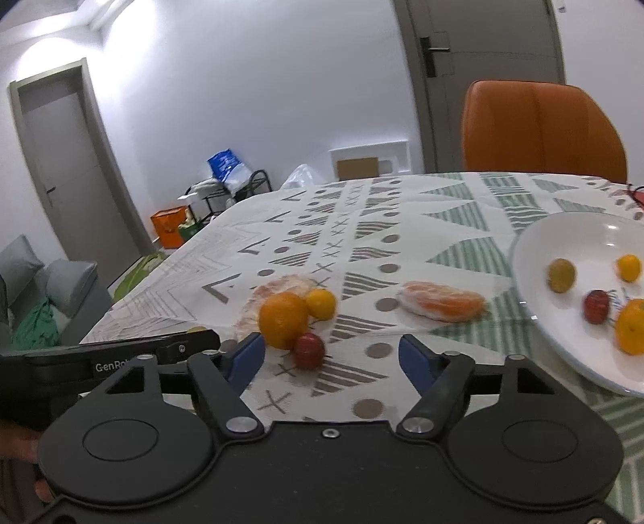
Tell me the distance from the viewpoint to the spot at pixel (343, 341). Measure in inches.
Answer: 8.5 in
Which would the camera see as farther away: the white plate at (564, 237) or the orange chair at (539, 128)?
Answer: the orange chair
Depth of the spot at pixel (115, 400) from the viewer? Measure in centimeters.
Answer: 5.4 cm
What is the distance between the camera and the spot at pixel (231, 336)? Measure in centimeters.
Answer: 24.6 cm
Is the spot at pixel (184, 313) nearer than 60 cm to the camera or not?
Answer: yes
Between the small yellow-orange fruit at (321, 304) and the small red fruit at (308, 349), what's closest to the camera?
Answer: the small red fruit
